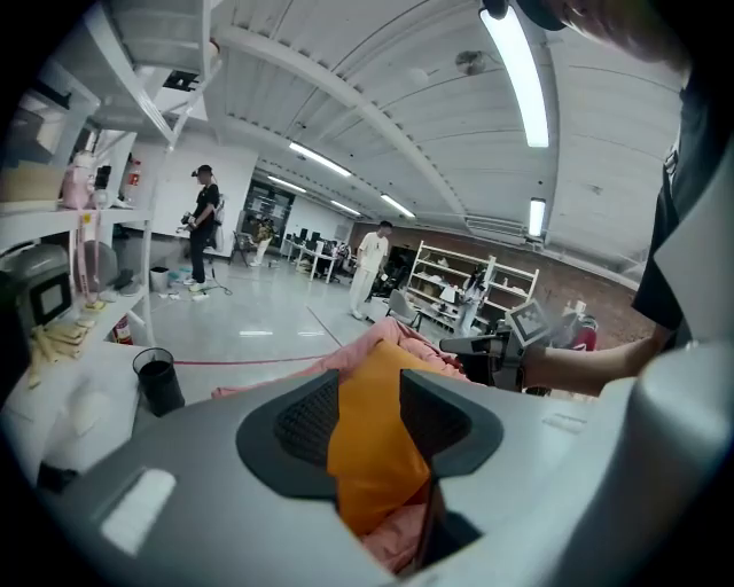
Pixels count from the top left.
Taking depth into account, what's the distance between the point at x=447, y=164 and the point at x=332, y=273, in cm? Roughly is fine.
392
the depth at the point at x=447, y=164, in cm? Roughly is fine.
222
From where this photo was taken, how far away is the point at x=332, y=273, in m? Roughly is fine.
5.01
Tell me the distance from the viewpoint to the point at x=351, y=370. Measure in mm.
571
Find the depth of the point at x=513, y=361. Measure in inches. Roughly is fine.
9
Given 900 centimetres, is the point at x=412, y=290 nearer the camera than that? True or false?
true
